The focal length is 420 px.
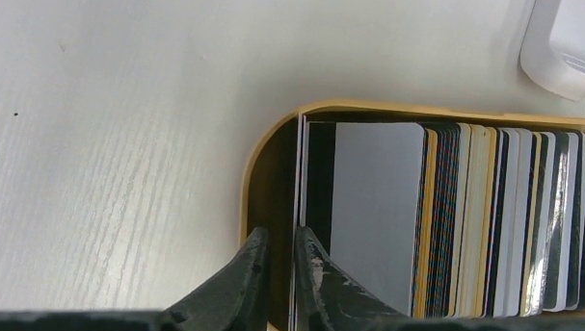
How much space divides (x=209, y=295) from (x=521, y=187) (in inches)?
5.82

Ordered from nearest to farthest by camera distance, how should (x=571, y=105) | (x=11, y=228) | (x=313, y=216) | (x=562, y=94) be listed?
(x=313, y=216) → (x=11, y=228) → (x=562, y=94) → (x=571, y=105)

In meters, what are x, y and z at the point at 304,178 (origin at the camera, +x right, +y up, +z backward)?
(0.004, -0.005, -0.159)

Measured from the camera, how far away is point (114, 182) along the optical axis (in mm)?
189

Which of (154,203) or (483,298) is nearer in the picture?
(483,298)

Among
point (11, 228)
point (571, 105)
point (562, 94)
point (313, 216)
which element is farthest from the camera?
point (571, 105)

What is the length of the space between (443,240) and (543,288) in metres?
0.061

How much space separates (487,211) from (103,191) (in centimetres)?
16.8

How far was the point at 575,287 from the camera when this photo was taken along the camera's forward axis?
0.629 feet

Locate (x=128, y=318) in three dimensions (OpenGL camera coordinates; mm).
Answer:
(-13, -12, -33)

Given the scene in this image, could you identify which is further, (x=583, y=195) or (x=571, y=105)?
(x=571, y=105)

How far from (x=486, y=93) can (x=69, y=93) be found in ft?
0.668

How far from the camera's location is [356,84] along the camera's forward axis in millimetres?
208

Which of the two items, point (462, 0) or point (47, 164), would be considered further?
point (462, 0)

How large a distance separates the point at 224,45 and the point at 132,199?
83mm

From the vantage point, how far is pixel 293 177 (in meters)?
0.165

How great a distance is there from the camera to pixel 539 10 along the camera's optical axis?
0.216 metres

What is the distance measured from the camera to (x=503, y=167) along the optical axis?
0.173m

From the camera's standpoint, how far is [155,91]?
19.1 centimetres

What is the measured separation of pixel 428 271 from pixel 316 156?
6.4cm

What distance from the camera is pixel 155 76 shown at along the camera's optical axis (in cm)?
19.1

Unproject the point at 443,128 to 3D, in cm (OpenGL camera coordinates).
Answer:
(6.0, 1.5, -16.6)

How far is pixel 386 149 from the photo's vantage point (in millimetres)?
159
